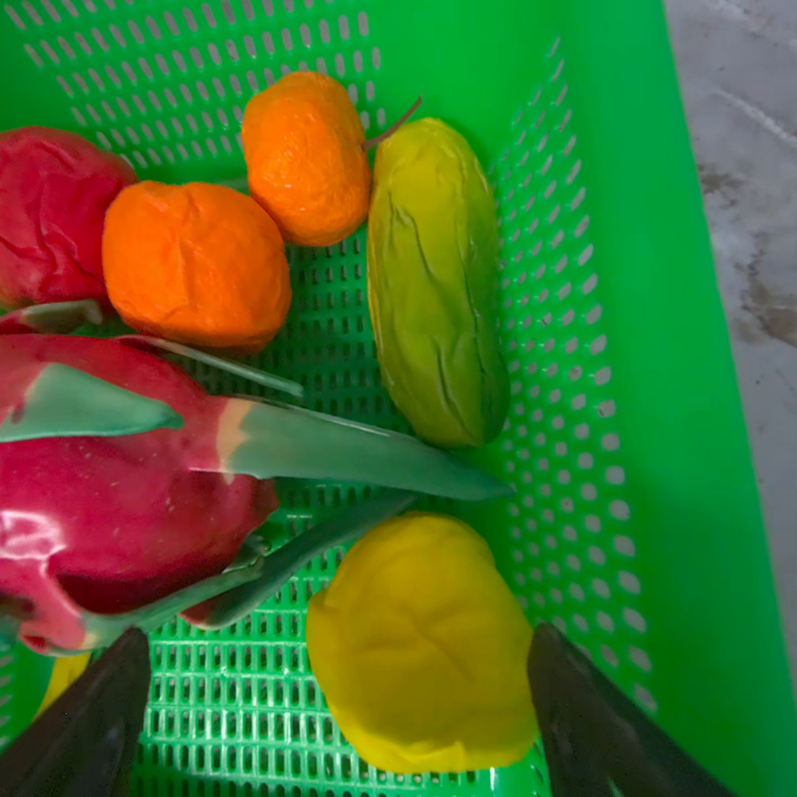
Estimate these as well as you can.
Q1. If the red fruit @ x=28, y=214 should be pushed away from the yellow lemon, do the fingers go on its left or right side in the camera image?
A1. Right

Q2. Sliding the red fruit @ x=28, y=214 straight sideways in the image until it meets the mango, which direction would it travel: left or right?
A2. Right

Q3. If a gripper meant to grasp the rightmost of the dragon fruit @ x=42, y=483 or the mango in the image slipped onto the other one, which did it end up grasping?
A3. The dragon fruit

Q4. If the dragon fruit @ x=42, y=483 should be pushed toward the yellow lemon, do the fingers go on its left or right side in the camera image?
A4. Left

